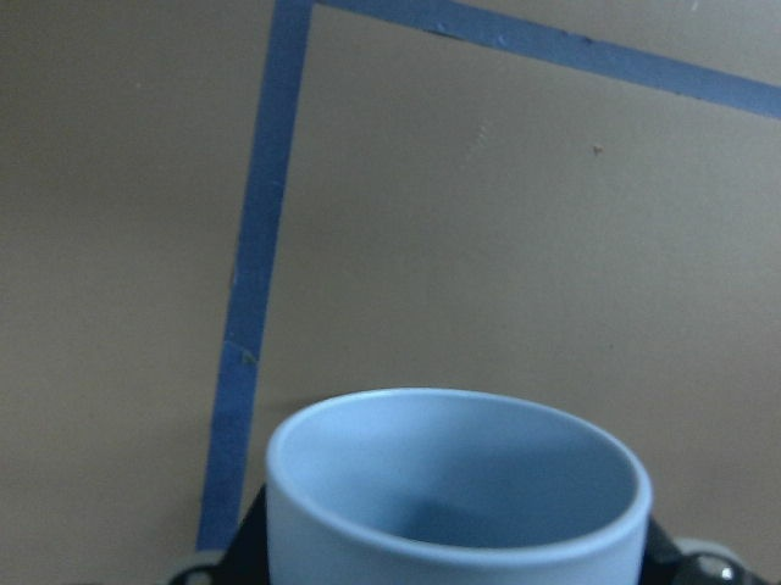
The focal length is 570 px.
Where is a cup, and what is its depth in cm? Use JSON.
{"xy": [399, 486], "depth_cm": 14.5}
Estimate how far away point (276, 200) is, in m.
0.149
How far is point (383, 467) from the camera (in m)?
0.145
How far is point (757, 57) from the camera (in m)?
0.176
